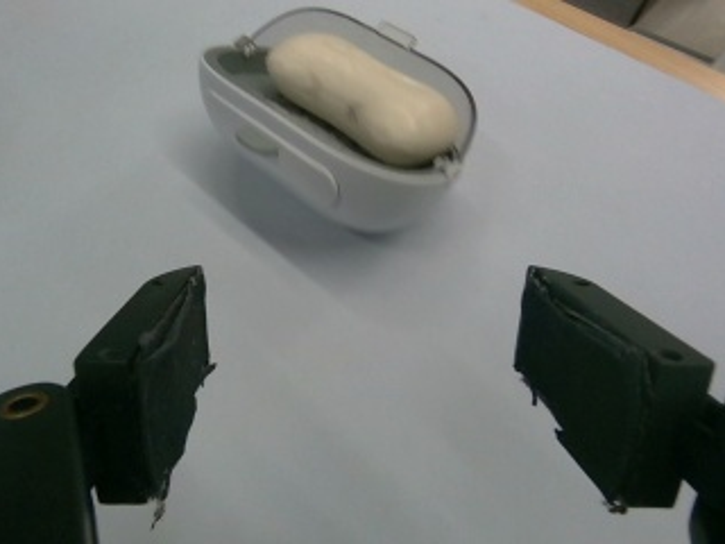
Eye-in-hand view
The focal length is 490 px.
Of the container at (295, 159) and the surface at (386, 239), the one nearer the lens is the container at (295, 159).
The surface at (195, 146) is at a depth of 26.5 cm.
The surface at (112, 400) has a depth from the camera of 6.5 cm.
The distance between the lens and the surface at (361, 69) is 21.1 cm.
The Euclidean distance from the container at (295, 159) to the surface at (601, 386) measures 14.6 cm.
Measured from the camera, the surface at (381, 62) is 22.0 cm away.
